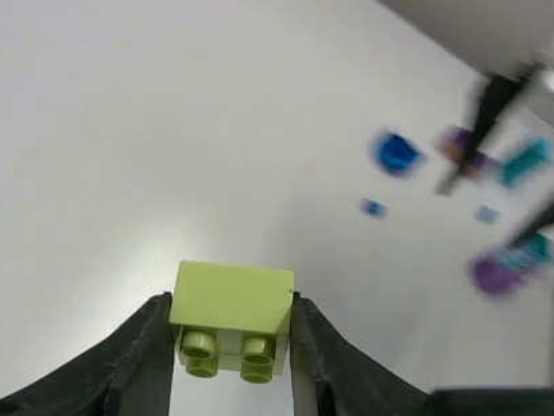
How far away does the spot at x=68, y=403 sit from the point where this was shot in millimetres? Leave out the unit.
73
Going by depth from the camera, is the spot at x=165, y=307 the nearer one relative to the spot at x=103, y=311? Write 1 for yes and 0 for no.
1
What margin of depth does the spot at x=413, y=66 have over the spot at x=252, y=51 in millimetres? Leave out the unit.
105
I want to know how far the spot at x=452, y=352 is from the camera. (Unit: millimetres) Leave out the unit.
500
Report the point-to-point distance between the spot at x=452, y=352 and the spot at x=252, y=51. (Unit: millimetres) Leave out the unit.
371
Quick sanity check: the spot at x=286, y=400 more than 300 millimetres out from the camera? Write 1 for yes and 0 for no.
1
